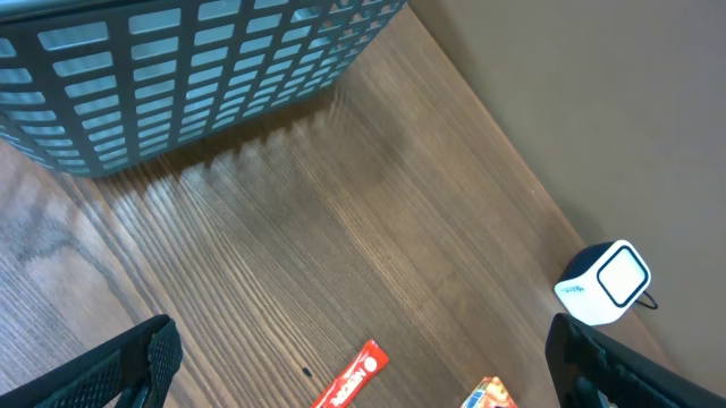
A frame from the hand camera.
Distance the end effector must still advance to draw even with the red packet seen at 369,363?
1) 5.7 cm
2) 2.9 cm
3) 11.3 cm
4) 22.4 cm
4)
